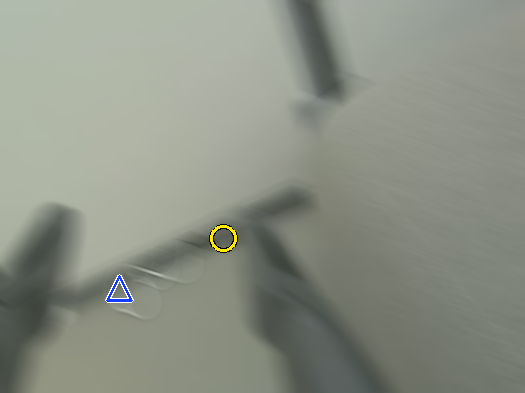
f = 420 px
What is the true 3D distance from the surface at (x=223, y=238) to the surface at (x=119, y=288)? 273 mm.
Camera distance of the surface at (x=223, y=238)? 931 mm.
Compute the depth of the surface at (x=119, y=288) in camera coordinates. 916 mm.
